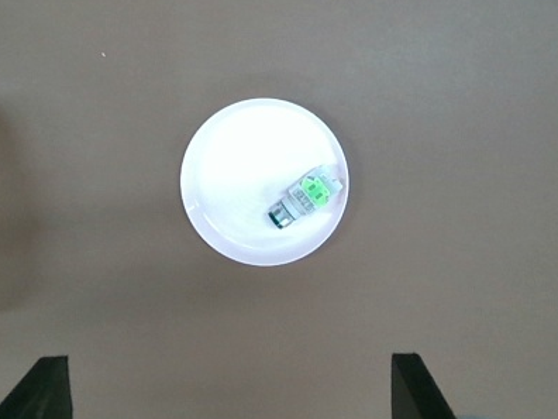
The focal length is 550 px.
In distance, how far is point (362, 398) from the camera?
2.138ft

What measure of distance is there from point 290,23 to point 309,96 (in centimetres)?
8.3

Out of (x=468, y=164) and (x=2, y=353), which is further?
(x=2, y=353)

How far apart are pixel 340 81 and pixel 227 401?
39.4cm

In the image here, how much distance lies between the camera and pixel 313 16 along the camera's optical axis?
582mm

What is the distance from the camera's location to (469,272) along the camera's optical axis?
621 mm

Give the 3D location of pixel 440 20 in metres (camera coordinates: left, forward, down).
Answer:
(-0.174, 0.577, -0.204)

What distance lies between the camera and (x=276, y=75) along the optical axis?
59.4 cm

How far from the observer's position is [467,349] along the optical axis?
0.636m

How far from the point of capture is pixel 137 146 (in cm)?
61.5

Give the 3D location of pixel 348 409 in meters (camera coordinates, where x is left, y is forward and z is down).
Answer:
(-0.081, 0.655, 0.231)

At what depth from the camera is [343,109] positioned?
59.7 centimetres

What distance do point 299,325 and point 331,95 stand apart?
0.264 meters

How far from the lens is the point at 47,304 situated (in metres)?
0.651

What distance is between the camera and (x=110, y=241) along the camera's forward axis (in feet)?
2.083

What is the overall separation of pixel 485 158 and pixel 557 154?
0.077 m

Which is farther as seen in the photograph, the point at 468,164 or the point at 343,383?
the point at 343,383

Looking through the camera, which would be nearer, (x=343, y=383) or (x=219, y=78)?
(x=219, y=78)

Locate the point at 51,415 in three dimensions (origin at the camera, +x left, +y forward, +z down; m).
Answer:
(0.057, 0.140, 0.052)

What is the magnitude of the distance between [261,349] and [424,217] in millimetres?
240

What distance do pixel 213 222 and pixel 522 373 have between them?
389 mm
